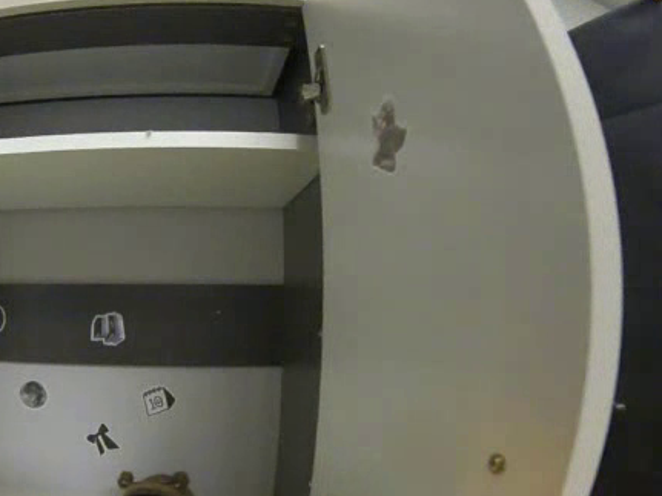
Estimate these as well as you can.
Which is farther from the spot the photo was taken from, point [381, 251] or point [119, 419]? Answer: point [119, 419]
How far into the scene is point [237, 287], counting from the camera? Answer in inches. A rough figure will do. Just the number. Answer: 26
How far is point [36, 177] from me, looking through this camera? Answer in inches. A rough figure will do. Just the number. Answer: 16
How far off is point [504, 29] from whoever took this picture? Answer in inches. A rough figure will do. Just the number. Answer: 6
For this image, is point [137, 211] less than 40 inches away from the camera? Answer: yes
